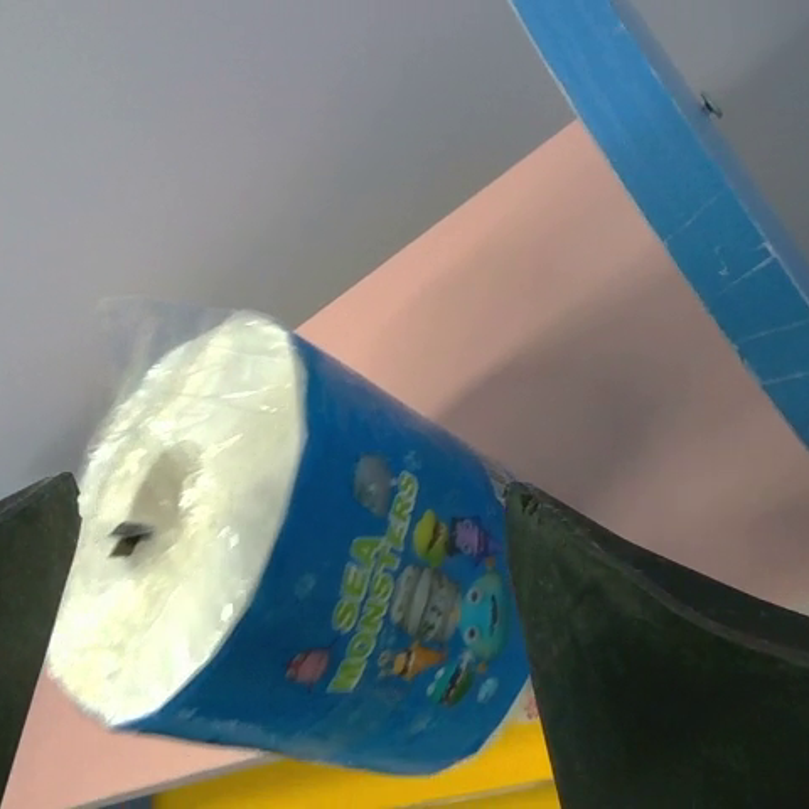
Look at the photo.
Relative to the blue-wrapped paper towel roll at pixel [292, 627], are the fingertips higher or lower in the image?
higher

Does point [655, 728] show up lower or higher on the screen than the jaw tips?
lower

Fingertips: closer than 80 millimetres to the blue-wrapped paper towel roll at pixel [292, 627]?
yes

